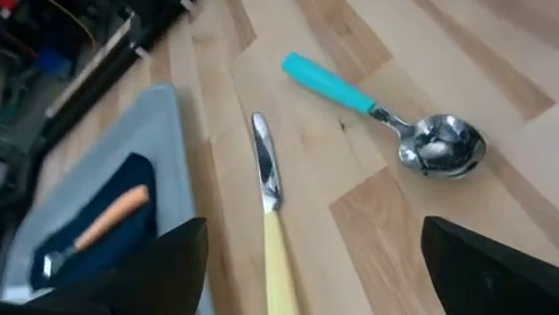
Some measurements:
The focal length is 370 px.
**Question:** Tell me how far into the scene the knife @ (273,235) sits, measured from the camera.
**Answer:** 25.3 centimeters

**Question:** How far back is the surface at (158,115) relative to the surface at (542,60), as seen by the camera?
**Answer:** 25.7 centimeters

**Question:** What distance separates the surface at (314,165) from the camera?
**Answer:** 26.9 centimeters

